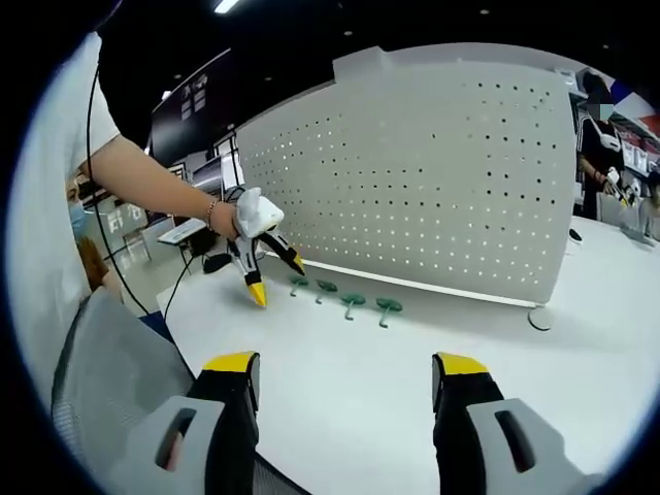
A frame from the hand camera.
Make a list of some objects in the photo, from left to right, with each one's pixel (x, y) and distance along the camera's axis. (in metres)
1. green mushroom-shaped peg: [328, 287]; 0.408 m
2. green mushroom-shaped peg: [351, 299]; 0.366 m
3. green mushroom-shaped peg: [388, 305]; 0.335 m
4. white pegboard: [453, 175]; 0.268 m

